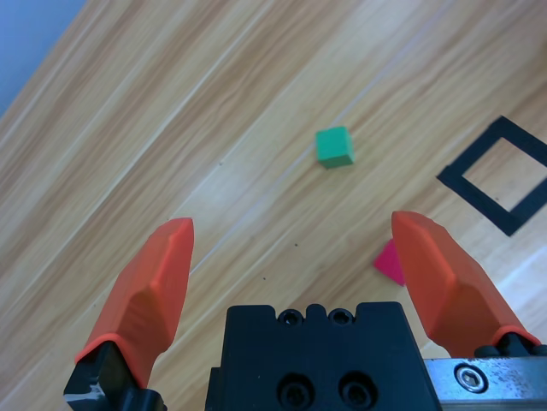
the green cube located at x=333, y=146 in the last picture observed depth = 0.431 m
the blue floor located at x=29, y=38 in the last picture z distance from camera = 0.809 m
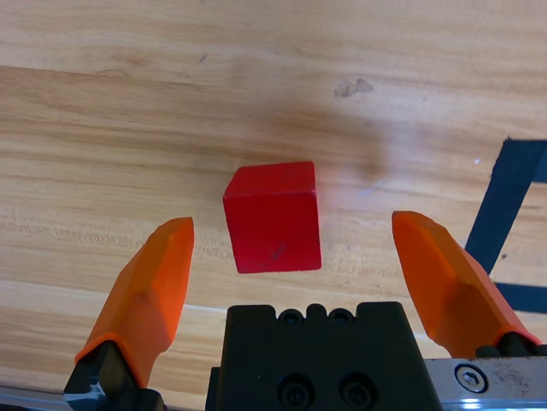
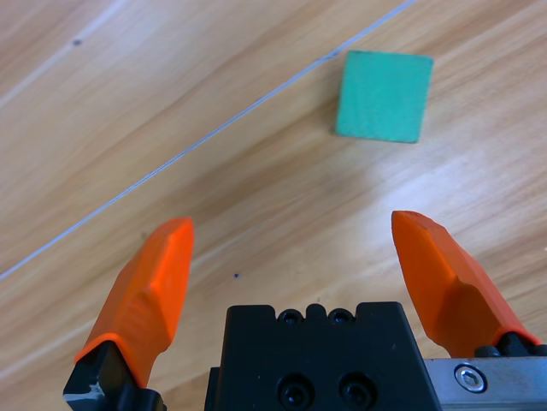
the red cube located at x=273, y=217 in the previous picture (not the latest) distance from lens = 0.144 m
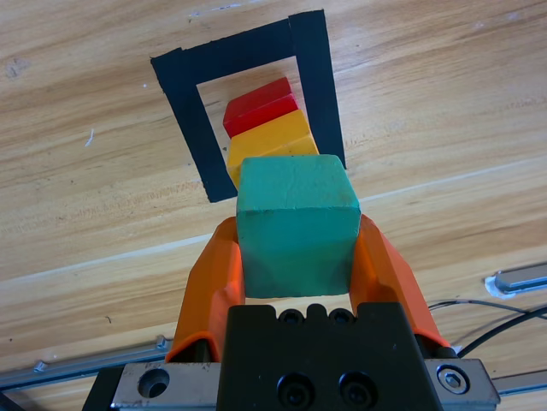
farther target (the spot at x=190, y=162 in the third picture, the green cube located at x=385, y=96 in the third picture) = the spot at x=190, y=162 in the third picture
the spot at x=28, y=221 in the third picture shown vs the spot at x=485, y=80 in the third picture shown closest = the spot at x=485, y=80 in the third picture shown
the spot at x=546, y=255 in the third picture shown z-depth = 0.203 m
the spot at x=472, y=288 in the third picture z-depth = 0.088 m
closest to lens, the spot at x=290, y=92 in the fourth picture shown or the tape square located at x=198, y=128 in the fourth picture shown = the spot at x=290, y=92 in the fourth picture shown
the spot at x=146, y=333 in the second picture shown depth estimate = 0.093 m
